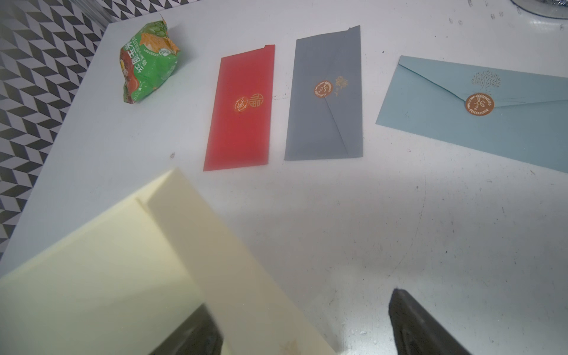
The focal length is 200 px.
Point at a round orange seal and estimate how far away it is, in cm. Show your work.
Position in the image: (480, 104)
Endpoints: (479, 93), (479, 115)
Apparent size = 115 − 93 = 22 px
Actual size ≈ 2.8 cm
Distance = focal length × actual size / apparent size = 200 × 2.8 / 22 = 25.5 cm
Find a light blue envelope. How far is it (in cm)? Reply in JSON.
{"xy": [521, 132], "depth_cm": 22.1}
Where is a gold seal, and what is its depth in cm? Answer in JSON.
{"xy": [241, 104], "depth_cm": 34.2}
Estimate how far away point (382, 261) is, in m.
0.219
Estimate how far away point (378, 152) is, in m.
0.256
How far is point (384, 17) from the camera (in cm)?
32.2
